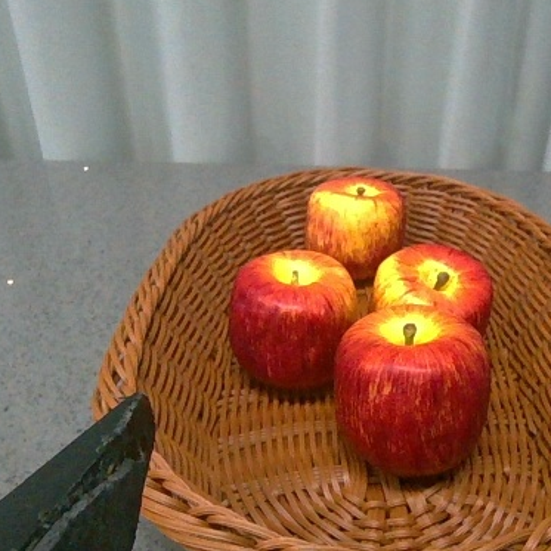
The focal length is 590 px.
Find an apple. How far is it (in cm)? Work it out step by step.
Position in the image: (409, 387)
Opposite edges: (412, 305), (412, 477)
Apparent size = 477 − 305 = 172 px
Real size ≈ 7.3 cm
Depth = focal length × real size ÷ apparent size = 590 × 7.3 ÷ 172 = 25.0 cm
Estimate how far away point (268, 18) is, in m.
0.622
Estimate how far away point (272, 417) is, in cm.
29.9
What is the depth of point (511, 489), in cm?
25.6
